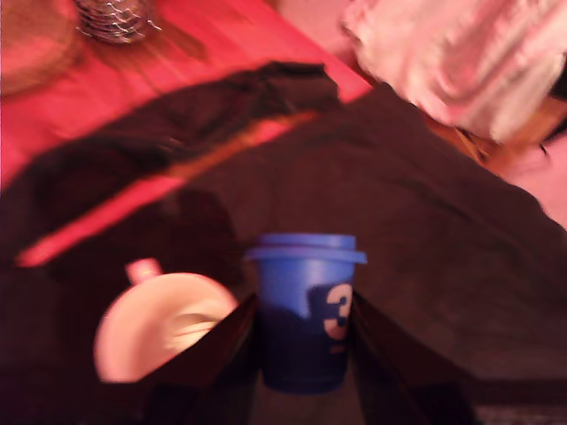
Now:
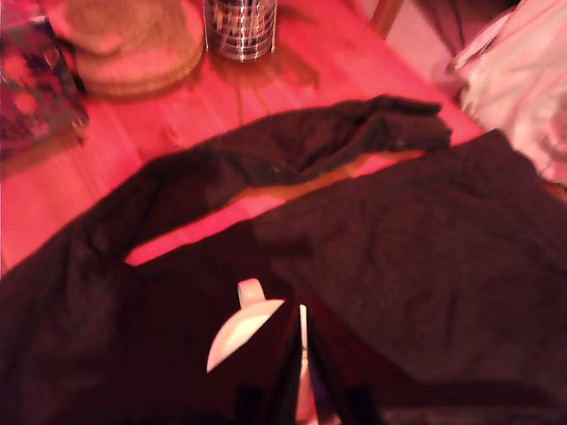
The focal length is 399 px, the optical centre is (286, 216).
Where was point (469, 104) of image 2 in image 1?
[364, 59]
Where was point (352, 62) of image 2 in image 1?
[239, 32]
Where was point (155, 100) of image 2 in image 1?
[34, 96]
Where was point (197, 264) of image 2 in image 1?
[96, 255]
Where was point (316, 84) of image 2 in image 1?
[205, 58]
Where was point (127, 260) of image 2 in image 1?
[20, 264]
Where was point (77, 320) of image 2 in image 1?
out of view
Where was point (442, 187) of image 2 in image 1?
[335, 143]
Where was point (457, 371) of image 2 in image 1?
hidden
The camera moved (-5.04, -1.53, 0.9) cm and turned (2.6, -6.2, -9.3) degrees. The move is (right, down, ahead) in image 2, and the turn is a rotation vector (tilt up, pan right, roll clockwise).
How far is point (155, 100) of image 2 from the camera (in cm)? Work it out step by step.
In image 1: (34, 96)
Lens distortion: small
With the camera's turn undone = (34, 96) rotated by (-2.6, 6.2, 9.3) degrees = (113, 89)
Disparity in x = 113 - 155 = -42 px
Pixels from centre = 113 - 286 = -173 px
Depth = (focal length * move right - pixels from centre * move ahead) / disparity = (399 * (-5.04) - (-173) * 0.9) / (-42) = (-2010.96 - (-155.7)) / (-42) = -1855.26 / (-42) = 44.2 cm
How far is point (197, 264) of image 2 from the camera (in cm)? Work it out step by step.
In image 1: (96, 255)
Lens distortion: small
With the camera's turn undone = (96, 255) rotated by (-2.6, 6.2, 9.3) degrees = (141, 245)
Disparity in x = 141 - 197 = -56 px
Pixels from centre = 141 - 286 = -145 px
Depth = (focal length * move right - pixels from centre * move ahead) / disparity = (399 * (-5.04) - (-145) * 0.9) / (-56) = (-2010.96 - (-130.5)) / (-56) = -1880.46 / (-56) = 33.6 cm
